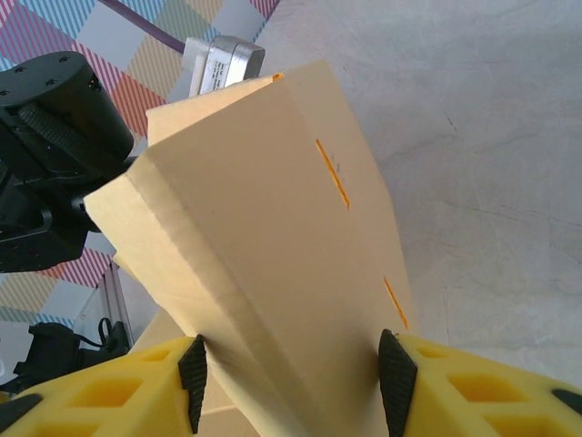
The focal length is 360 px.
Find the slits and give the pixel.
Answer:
(333, 173)

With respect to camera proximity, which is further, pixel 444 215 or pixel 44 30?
pixel 44 30

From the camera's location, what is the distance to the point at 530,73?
0.267 m

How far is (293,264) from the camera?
0.096 m

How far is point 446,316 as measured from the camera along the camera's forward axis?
24.0 centimetres

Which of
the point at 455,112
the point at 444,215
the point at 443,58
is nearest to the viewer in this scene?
the point at 444,215

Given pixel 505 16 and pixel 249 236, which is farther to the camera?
pixel 505 16

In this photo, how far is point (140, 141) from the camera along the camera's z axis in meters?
0.718

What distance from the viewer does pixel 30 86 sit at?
0.190 metres

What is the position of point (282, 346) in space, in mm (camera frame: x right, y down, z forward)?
(-1, 29, 82)

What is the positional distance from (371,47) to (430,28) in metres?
0.075

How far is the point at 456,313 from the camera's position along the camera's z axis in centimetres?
23.6

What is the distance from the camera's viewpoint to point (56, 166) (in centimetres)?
21.0

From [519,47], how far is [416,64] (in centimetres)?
9.6

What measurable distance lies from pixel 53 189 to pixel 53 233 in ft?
0.104

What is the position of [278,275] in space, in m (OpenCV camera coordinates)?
(-0.002, 0.014, 0.089)

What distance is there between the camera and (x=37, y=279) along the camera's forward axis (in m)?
0.729

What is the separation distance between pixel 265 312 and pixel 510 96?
283mm
